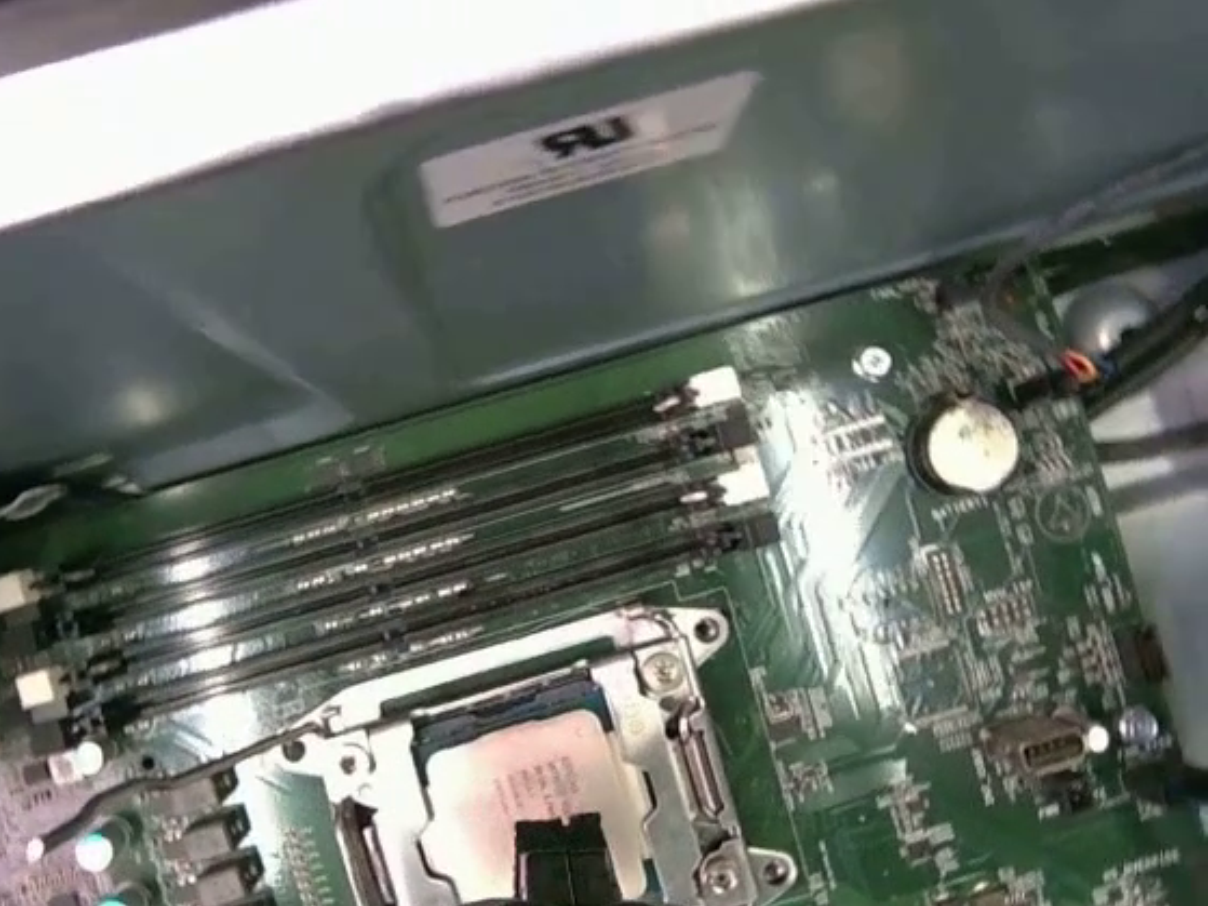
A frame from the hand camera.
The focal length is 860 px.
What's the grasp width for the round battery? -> Somewhere near 23mm.
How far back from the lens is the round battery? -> 184mm.
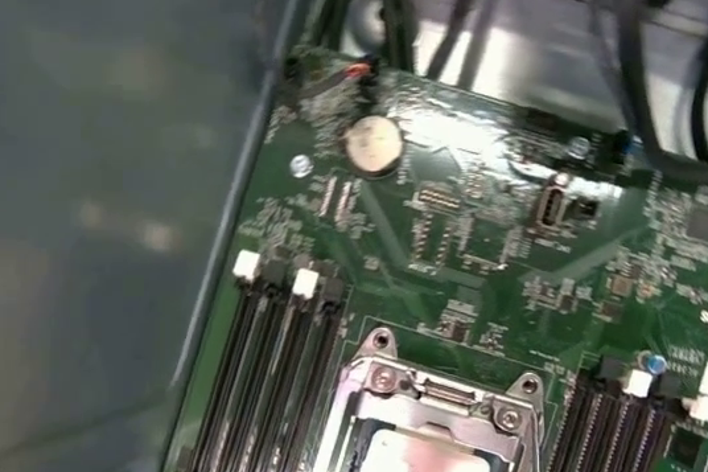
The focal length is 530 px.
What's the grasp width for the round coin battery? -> Somewhere near 21mm.
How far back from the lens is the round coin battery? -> 184mm.
